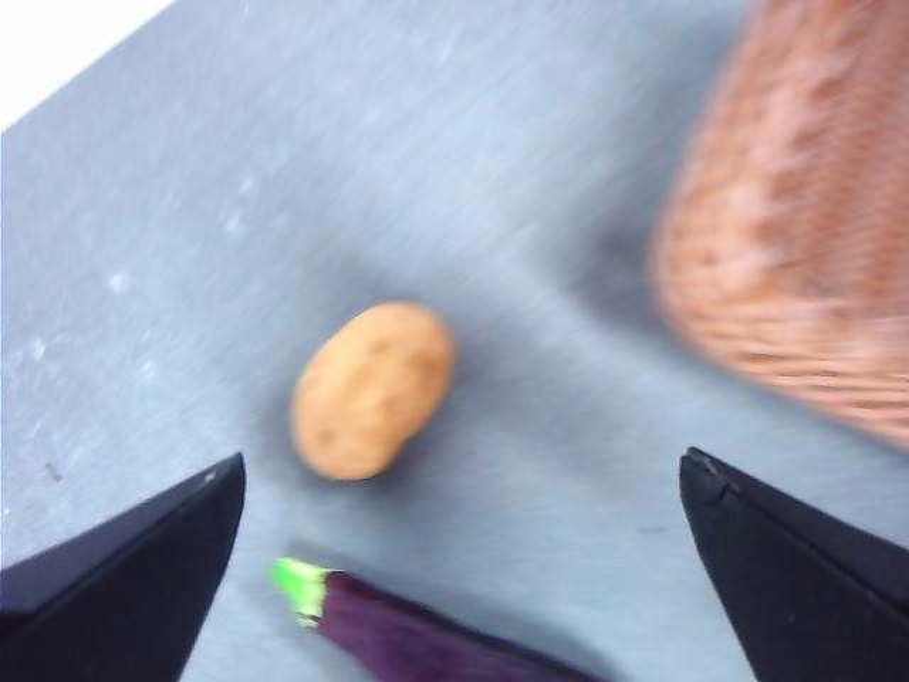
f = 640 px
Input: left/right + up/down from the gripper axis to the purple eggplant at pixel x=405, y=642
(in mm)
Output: It's 25mm to the left and 141mm down in the gripper's frame.
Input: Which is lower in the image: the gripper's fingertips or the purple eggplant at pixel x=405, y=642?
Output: The purple eggplant at pixel x=405, y=642 is lower in the image.
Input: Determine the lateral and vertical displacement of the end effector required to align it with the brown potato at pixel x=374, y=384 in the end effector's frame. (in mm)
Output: The in-plane displacement from the gripper axis to the brown potato at pixel x=374, y=384 amounts to 42mm to the left and 51mm down.
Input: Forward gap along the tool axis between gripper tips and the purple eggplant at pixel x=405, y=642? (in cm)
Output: Looks like 9.5cm.
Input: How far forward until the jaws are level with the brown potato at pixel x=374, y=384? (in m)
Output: 0.158m along the approach axis.
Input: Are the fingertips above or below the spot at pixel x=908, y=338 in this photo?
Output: The fingertips appear below the spot at pixel x=908, y=338 in the photo.
